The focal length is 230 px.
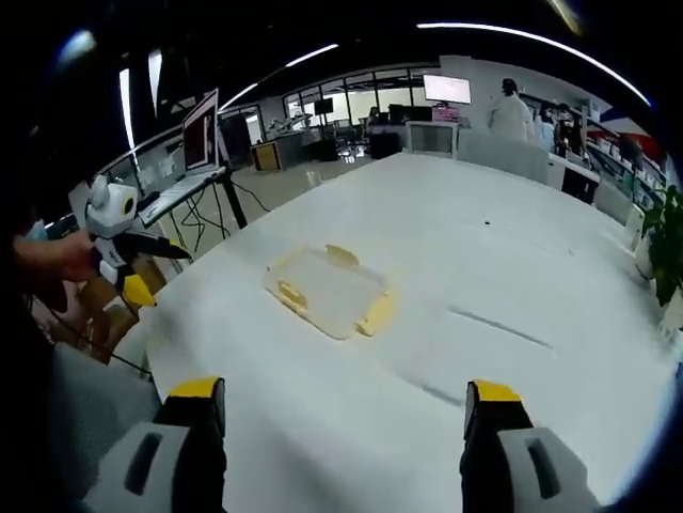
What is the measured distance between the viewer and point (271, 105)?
4622 mm

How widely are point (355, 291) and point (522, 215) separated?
46.1 cm

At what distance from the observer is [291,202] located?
598 mm

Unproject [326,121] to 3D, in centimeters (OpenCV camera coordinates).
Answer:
(-38.3, -335.6, 414.0)

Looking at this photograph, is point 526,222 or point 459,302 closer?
point 459,302

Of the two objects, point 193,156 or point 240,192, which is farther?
point 240,192

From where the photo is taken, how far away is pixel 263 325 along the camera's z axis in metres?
0.27

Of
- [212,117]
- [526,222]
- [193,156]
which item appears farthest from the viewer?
[193,156]

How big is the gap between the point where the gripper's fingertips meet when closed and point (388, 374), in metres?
0.09

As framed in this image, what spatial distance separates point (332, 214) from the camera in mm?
492

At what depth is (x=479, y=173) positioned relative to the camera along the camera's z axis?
665 mm

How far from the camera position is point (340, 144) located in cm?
435.0

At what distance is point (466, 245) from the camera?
1.115ft

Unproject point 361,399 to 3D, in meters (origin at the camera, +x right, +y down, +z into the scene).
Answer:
(0.017, 0.118, 0.186)

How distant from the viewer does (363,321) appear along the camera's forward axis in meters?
0.25

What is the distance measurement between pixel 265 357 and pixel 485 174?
2.905 ft

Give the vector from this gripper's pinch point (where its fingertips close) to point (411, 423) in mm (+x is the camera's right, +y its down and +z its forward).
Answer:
(49, 77, 32)

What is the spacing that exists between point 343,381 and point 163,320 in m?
0.34

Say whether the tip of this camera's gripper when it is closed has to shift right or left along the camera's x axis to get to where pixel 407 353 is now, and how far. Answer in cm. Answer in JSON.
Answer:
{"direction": "right", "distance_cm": 5.5}

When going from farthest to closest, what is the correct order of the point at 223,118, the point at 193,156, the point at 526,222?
the point at 223,118, the point at 193,156, the point at 526,222

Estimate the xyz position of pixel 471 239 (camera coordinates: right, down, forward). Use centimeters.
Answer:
(22.7, -5.9, 35.1)

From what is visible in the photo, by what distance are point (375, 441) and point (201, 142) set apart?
2.599ft

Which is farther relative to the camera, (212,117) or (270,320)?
(212,117)

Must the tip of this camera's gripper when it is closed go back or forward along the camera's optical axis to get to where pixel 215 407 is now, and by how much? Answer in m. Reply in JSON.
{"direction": "back", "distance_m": 0.056}

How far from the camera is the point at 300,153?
4416 mm

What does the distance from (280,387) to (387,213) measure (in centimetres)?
39.2

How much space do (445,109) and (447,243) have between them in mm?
2801
